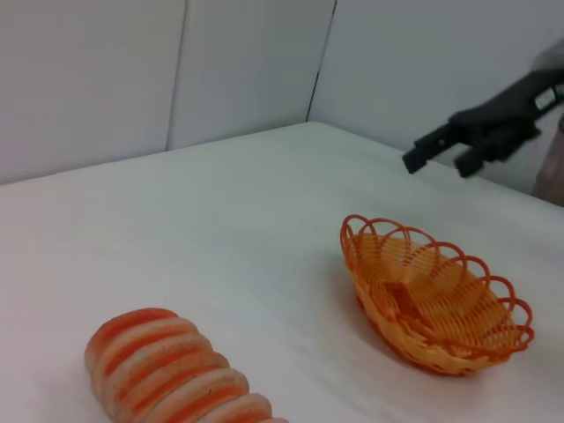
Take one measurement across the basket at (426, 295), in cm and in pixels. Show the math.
Actual span ≈ 13.1 cm
Edge pixels: (343, 254), (517, 351)
Apparent span = √((517 - 343)² + (351 - 254)²) = 199 px
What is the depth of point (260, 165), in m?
0.66
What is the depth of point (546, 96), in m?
0.41
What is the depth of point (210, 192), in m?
0.54
